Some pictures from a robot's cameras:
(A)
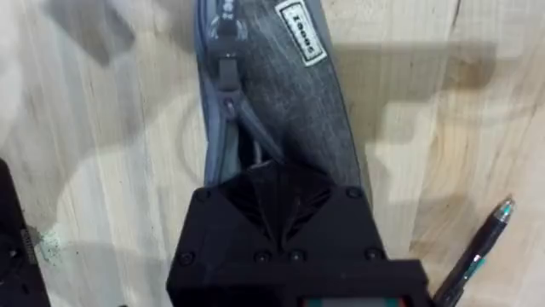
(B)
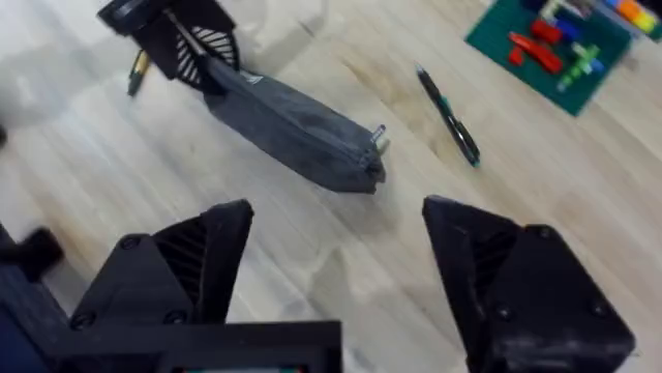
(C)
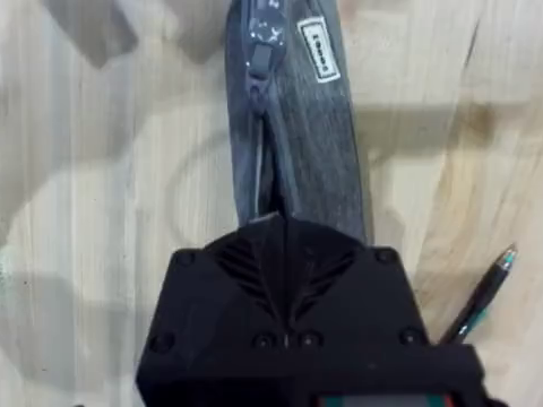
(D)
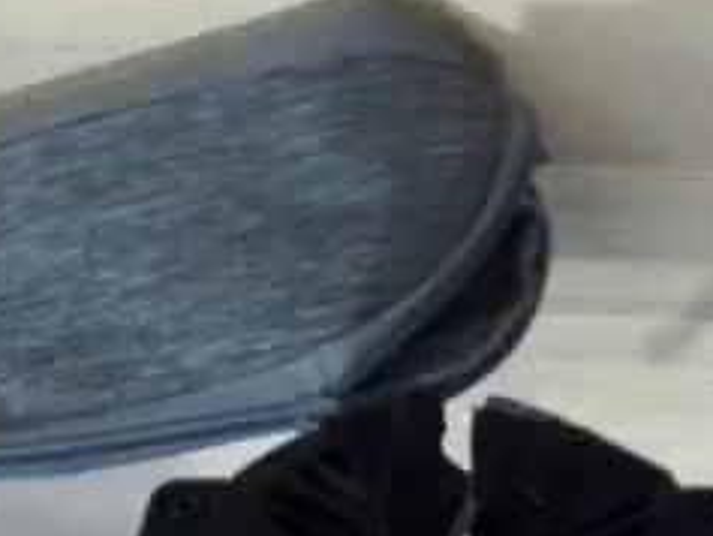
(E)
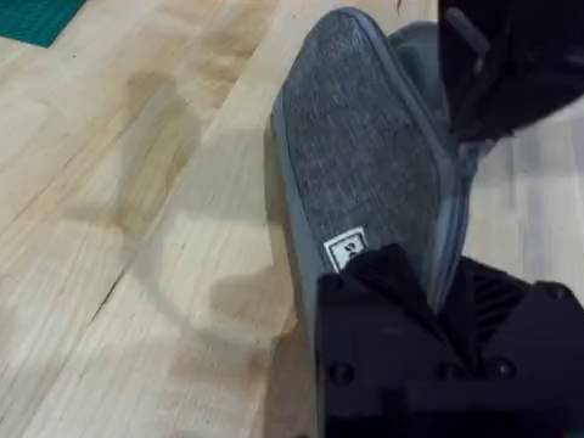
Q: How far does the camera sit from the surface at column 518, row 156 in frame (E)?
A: 35.2 centimeters
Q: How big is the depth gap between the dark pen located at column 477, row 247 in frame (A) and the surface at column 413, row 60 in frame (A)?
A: 3.4 centimeters
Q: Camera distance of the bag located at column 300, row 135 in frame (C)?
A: 21.3 centimeters
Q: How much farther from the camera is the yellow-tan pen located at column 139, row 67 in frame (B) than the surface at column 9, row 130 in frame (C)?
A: 15.2 centimeters
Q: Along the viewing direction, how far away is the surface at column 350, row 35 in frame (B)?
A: 48.3 centimeters
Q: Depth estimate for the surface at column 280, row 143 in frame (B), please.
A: 40.1 centimeters
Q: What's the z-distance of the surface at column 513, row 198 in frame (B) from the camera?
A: 43.6 centimeters
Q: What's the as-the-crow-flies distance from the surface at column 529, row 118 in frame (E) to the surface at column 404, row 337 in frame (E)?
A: 8.2 centimeters
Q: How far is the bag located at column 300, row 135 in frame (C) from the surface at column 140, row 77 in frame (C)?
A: 15.5 centimeters
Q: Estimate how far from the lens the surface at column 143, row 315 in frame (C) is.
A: 36.6 centimeters
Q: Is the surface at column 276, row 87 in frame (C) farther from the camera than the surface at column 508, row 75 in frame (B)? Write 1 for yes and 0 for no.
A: 0
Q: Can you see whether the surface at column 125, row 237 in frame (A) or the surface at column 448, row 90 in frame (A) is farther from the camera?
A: the surface at column 125, row 237 in frame (A)
